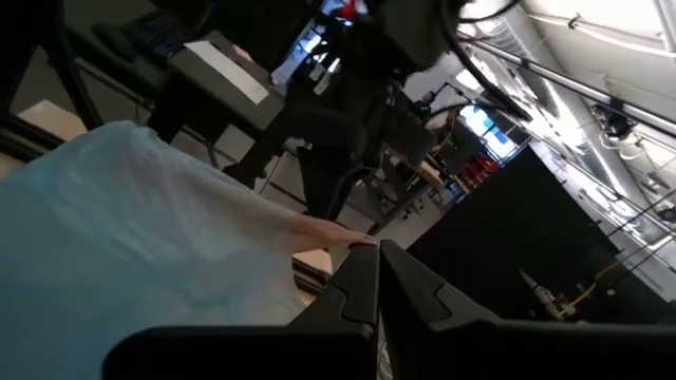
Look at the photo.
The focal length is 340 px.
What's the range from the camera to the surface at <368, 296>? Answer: 67 millimeters
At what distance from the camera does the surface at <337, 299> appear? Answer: 66 millimeters
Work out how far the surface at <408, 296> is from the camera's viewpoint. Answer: 66 millimeters
